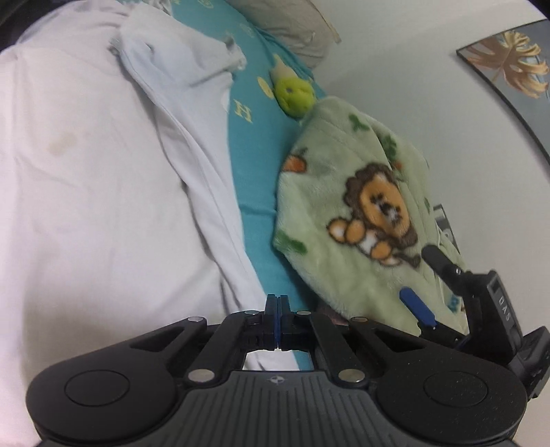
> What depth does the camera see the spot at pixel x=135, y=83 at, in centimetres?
About 23.3 cm
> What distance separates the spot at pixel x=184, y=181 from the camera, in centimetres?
About 24.4 cm
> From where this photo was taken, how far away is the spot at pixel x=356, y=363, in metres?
About 0.065 m
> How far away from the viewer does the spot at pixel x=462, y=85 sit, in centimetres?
About 76.6 cm
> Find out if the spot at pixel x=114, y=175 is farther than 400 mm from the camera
No
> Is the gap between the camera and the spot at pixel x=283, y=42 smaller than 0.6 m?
No
